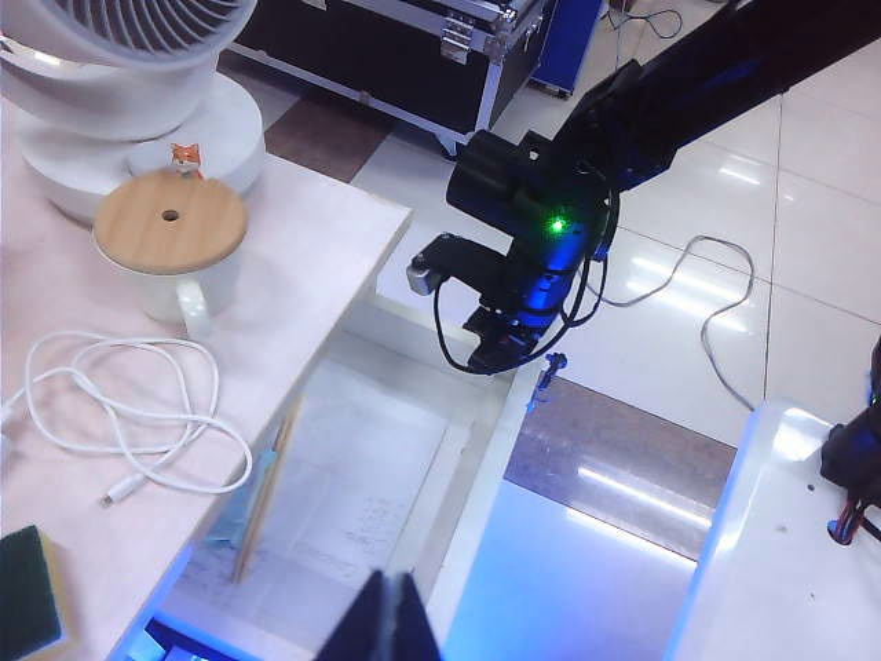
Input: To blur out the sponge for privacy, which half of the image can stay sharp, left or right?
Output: right
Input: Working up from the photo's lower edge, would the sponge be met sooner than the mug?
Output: yes
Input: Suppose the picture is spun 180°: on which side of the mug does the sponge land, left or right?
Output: right
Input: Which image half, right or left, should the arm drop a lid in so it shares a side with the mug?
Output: left
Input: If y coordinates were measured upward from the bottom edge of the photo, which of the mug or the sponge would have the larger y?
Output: the mug
